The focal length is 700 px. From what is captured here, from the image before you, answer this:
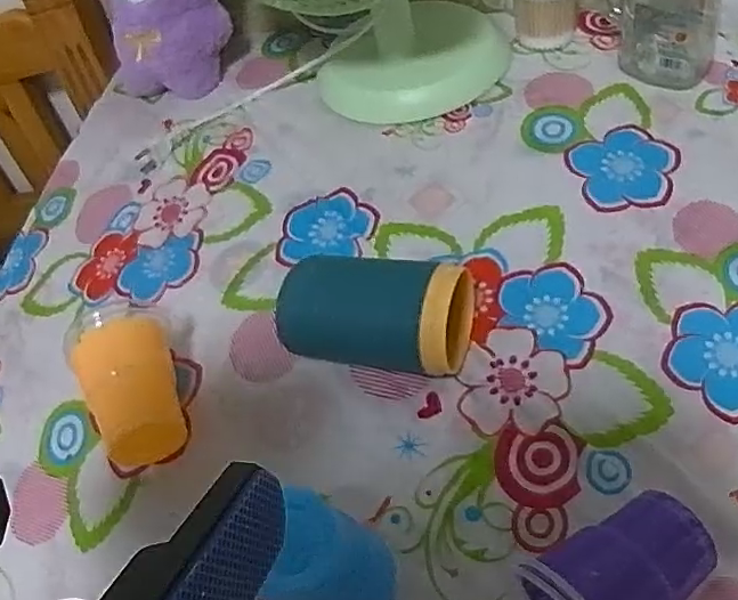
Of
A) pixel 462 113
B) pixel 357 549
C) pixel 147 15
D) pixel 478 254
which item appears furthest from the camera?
pixel 147 15

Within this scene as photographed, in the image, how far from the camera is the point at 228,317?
490mm

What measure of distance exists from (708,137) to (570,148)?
0.110m

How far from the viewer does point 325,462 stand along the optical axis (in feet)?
1.327

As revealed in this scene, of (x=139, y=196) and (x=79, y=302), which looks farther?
(x=139, y=196)

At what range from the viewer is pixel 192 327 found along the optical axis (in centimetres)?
49.1

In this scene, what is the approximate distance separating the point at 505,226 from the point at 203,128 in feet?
1.044

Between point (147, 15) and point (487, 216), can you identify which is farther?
point (147, 15)

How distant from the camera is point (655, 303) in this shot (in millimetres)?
410

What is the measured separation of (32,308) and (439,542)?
1.290 feet

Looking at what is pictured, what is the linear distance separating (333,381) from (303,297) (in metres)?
0.058

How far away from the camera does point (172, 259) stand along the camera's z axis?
0.539 meters

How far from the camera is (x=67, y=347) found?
51.1 cm

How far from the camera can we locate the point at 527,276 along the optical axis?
44.9 centimetres

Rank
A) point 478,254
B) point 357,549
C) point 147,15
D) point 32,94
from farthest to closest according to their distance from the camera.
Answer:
point 32,94 > point 147,15 > point 478,254 > point 357,549

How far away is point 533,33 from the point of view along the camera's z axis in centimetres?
59.4

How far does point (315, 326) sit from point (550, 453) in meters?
0.152

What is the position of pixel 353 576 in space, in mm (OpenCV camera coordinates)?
(-12, 123, 300)

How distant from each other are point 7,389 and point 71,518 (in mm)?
138

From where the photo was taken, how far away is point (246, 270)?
512 mm

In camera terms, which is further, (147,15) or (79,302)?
(147,15)

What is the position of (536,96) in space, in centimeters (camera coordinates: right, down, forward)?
(13.5, -17.0, 55.7)

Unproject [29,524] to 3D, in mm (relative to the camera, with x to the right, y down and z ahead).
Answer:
(-243, 149, 427)
